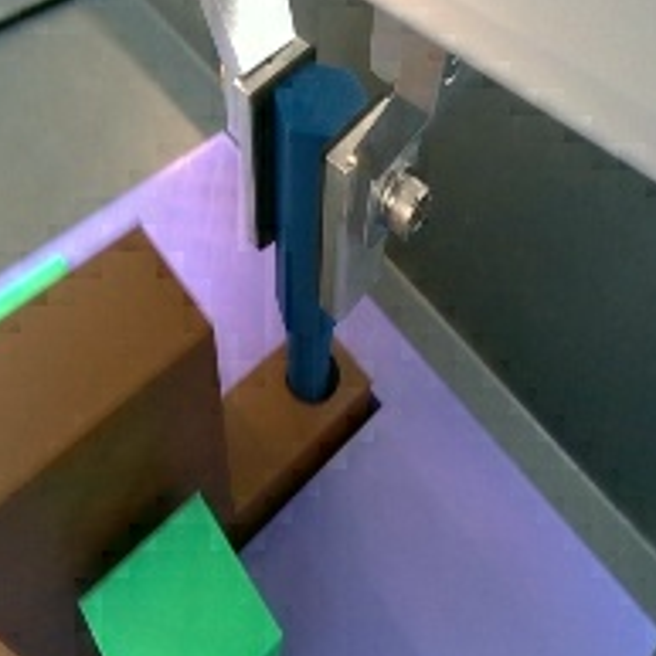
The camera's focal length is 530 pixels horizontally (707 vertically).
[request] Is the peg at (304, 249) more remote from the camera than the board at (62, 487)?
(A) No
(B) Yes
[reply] B
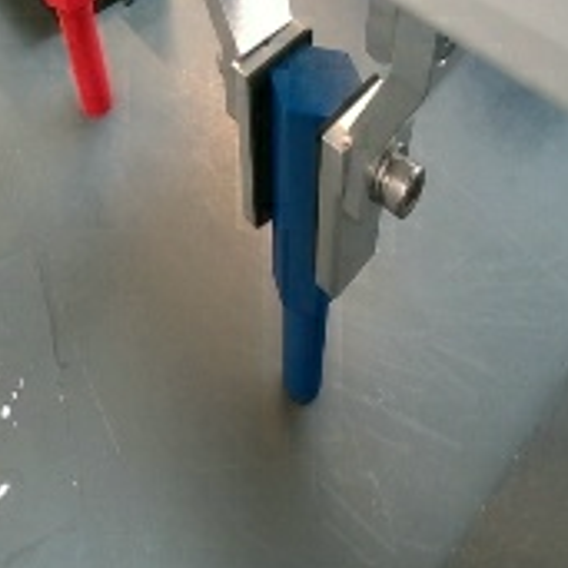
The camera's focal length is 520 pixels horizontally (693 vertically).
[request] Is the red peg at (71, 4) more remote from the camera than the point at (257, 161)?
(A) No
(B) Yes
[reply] B
